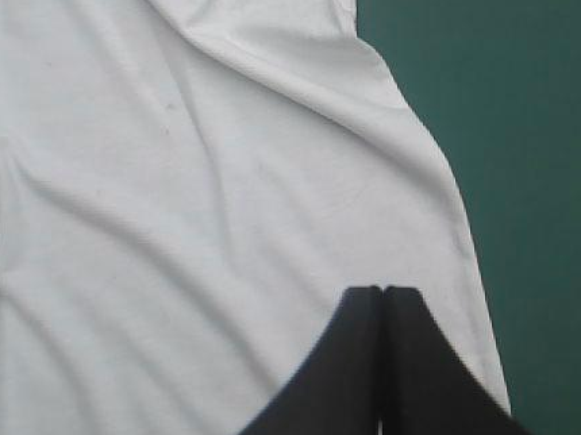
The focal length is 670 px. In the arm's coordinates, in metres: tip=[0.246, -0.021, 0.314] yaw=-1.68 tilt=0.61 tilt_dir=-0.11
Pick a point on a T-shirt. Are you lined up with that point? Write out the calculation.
T-shirt: at (147, 206)
Where the gripper would land, going straight down: (373, 329)
Offset right in the image ≈ -0.122 m
Offset up in the image ≈ 0.063 m
Image right, in the arm's axes = (cos(yaw), sin(yaw)) = (cos(-1.68), sin(-1.68)) = (-0.109, -0.994)
Image up, in the arm's axes = (-sin(yaw), cos(yaw)) = (0.994, -0.109)
Move = offset right × image right + offset up × image up = -0.122 × (-0.109, -0.994) + 0.063 × (0.994, -0.109) = (0.076, 0.114) m
New position = tip + move = (0.246, -0.021) + (0.076, 0.114) = (0.322, 0.093) m
Length of the move = √(0.076² + 0.114²) = 0.137 m
Lined up (within 0.02 m)? 0.137 ≥ 0.02, so no
